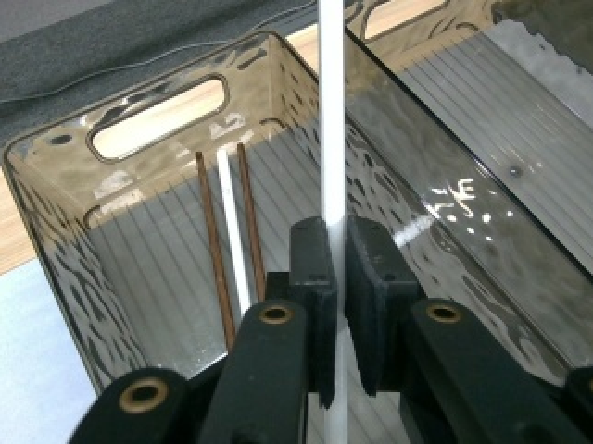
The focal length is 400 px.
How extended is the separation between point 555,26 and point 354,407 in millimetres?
285

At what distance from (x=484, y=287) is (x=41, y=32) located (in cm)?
156.0

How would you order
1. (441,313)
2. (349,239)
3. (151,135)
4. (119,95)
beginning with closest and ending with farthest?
(441,313)
(349,239)
(119,95)
(151,135)

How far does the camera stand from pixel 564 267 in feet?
0.56

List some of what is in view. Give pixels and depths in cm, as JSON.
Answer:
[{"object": "thin white stick", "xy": [332, 111], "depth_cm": 9.1}]

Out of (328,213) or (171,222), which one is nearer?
(328,213)

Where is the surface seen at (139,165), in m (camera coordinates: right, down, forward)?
(-0.100, -0.036, 0.257)

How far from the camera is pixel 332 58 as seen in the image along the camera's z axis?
91 mm

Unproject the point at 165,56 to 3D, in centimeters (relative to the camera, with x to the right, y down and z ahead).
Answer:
(-40.6, -51.6, 125.3)

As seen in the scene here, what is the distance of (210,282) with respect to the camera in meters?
0.24

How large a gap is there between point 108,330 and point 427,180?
0.19 m

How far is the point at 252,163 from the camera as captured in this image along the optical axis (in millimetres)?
274

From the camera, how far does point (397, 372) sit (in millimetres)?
76

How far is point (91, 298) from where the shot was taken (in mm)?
195

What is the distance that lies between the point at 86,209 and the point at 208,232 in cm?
8.1

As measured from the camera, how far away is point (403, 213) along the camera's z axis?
0.658ft

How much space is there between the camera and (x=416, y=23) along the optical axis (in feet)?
0.96

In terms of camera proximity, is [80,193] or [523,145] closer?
[80,193]
